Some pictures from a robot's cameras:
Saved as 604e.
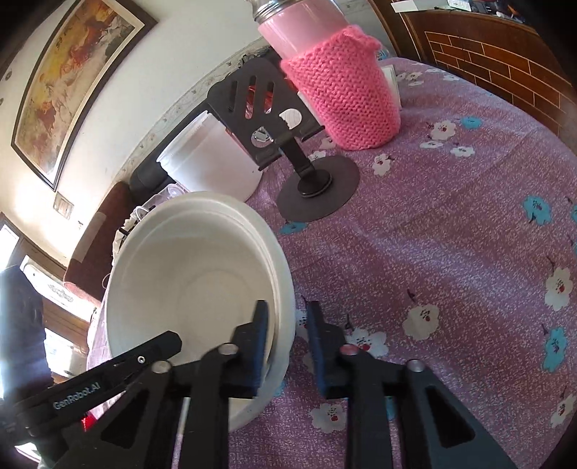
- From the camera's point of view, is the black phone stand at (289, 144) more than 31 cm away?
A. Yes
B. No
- B
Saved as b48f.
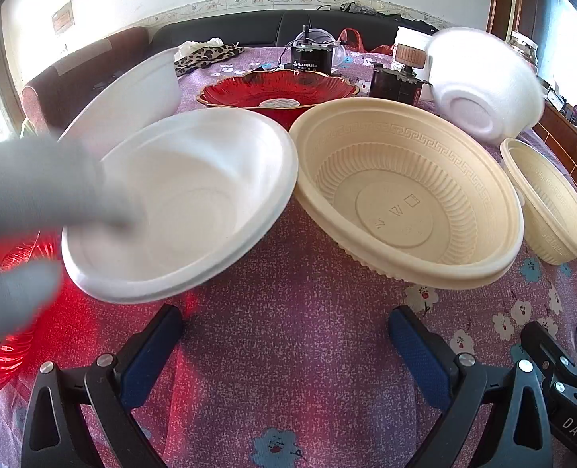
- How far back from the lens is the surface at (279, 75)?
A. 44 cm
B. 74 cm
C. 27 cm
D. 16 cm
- C
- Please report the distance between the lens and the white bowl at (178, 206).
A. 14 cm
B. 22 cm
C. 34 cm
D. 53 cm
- A
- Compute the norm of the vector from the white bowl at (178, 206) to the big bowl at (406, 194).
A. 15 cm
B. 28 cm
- A
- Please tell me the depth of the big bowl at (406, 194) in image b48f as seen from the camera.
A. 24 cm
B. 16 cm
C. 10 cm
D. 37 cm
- B
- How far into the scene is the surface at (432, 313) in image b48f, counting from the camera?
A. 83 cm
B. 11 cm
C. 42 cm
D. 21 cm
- B
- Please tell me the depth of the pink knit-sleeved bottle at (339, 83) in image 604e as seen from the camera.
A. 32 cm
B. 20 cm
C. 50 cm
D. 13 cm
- D
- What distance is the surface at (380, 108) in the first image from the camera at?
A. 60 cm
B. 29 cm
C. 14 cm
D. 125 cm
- C
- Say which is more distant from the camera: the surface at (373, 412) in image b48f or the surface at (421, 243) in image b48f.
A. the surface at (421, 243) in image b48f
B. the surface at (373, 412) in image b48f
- A
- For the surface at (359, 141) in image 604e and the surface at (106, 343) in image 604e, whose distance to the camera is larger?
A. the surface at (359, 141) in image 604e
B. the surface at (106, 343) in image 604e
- B
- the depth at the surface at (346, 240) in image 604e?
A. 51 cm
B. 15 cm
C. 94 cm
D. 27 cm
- B
